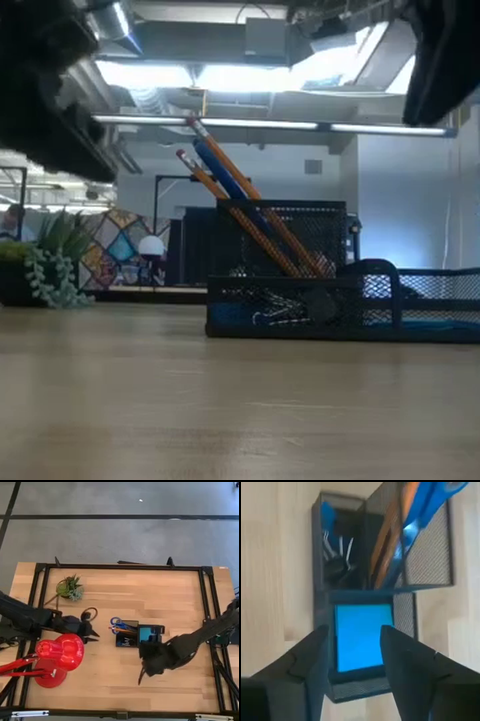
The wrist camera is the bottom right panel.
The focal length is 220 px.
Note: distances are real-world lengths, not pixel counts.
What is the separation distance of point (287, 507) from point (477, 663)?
13.79 inches

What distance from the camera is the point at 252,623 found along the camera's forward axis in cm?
21.2

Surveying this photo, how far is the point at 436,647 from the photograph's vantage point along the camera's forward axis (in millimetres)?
317

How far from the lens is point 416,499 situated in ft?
0.610

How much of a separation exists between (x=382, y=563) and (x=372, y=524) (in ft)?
0.154

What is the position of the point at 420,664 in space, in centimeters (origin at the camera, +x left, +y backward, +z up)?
(-1.8, -6.9, -2.0)

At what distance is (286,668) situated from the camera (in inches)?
2.35

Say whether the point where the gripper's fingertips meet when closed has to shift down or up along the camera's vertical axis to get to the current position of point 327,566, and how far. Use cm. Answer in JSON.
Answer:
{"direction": "up", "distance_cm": 5.7}

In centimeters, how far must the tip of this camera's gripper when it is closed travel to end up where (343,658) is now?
13.2

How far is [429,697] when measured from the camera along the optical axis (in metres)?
0.065

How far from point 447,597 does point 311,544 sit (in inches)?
8.41

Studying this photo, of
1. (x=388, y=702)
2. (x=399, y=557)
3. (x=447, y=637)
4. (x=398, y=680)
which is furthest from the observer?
(x=447, y=637)

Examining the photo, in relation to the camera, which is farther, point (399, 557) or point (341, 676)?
point (341, 676)

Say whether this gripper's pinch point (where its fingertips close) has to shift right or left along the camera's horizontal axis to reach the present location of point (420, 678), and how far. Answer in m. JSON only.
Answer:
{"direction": "right", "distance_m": 0.020}

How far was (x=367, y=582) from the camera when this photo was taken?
248 millimetres

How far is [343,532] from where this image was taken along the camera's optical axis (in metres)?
0.244

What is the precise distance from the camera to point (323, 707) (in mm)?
241

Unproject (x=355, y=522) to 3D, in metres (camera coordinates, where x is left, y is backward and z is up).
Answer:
(0.006, -0.251, 0.093)

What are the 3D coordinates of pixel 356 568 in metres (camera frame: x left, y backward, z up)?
(0.006, -0.249, 0.038)

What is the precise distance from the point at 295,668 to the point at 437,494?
0.613 feet

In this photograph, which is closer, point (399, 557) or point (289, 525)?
point (399, 557)

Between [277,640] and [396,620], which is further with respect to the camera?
[396,620]

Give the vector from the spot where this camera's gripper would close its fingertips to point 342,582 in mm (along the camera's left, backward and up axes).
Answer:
(19, -132, 40)

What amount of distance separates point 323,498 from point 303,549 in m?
0.060

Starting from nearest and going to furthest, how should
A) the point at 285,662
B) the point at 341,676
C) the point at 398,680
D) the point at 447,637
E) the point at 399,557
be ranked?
the point at 285,662
the point at 398,680
the point at 399,557
the point at 341,676
the point at 447,637

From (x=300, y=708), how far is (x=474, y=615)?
361 mm

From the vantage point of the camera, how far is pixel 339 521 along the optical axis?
0.242 meters
